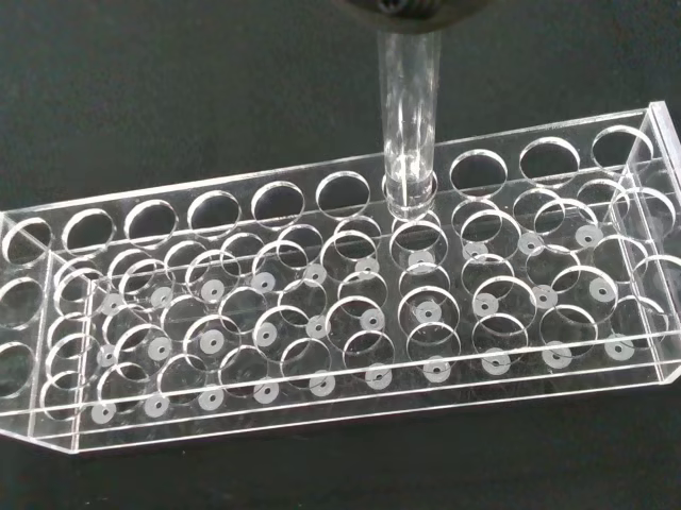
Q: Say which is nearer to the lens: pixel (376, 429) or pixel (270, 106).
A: pixel (376, 429)
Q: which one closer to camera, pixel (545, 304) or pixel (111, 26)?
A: pixel (545, 304)
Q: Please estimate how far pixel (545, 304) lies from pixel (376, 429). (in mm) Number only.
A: 86
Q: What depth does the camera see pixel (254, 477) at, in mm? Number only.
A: 266
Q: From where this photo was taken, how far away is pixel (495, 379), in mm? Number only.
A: 262
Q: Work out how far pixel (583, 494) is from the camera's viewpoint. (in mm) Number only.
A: 244
